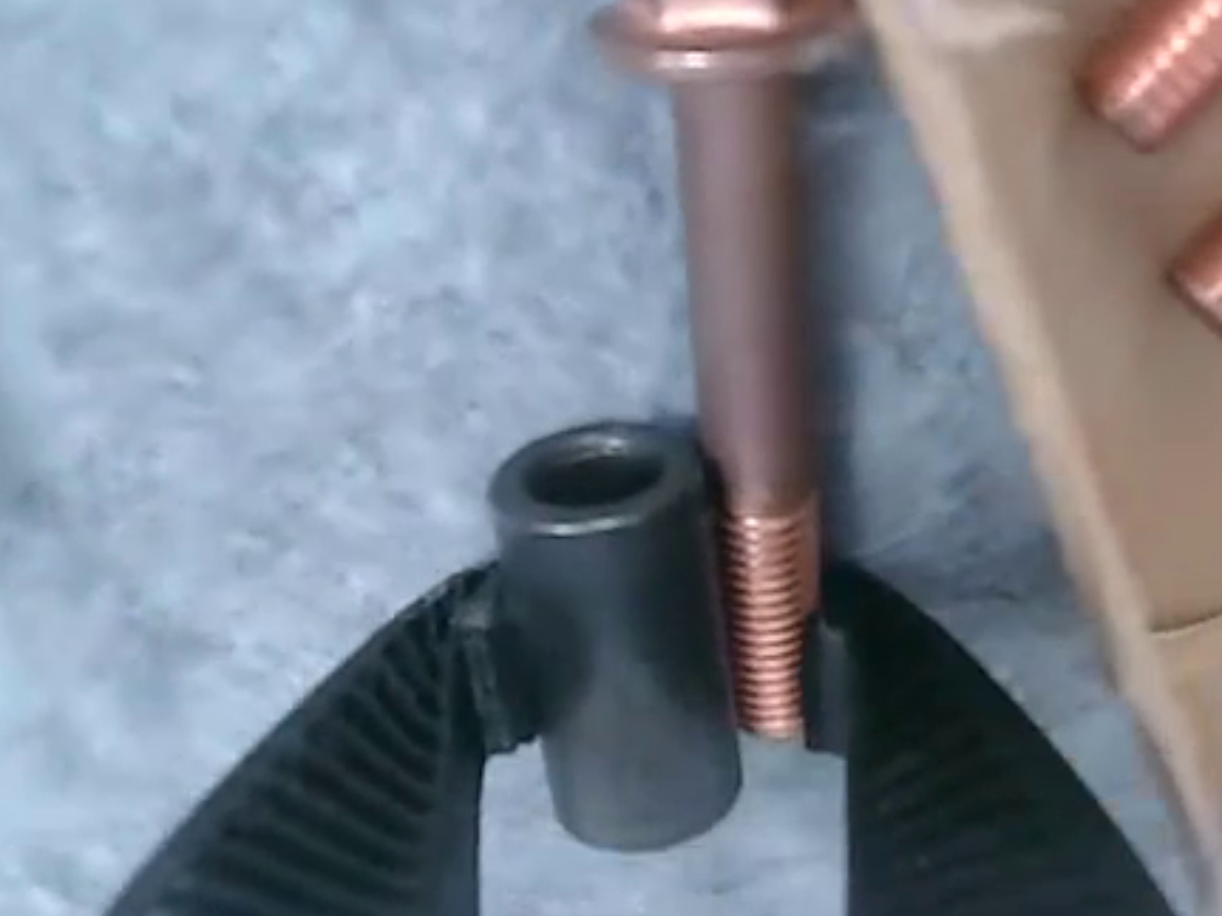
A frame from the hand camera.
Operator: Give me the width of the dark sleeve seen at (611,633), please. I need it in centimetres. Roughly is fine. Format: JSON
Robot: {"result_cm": 2}
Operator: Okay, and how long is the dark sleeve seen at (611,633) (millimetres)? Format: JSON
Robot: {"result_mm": 37}
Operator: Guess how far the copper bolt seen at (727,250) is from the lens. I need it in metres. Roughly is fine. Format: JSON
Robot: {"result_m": 0.10}
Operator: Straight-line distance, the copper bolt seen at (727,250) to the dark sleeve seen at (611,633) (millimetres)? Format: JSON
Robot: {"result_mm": 33}
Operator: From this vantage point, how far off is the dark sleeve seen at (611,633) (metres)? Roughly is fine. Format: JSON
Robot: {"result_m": 0.10}
